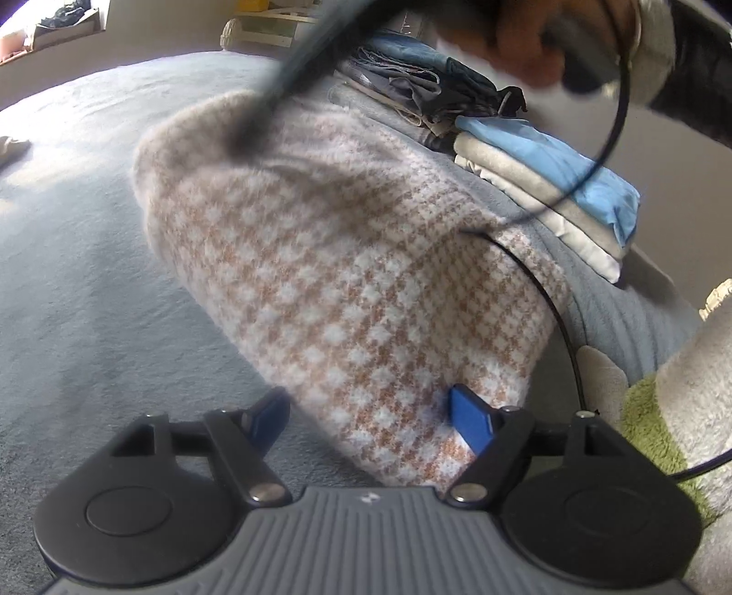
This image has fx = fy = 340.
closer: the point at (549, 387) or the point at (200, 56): The point at (549, 387).
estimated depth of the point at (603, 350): 32.0 centimetres.
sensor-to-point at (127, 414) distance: 14.5 centimetres.
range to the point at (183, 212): 16.4 centimetres.
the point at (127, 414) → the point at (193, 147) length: 16.4 centimetres.
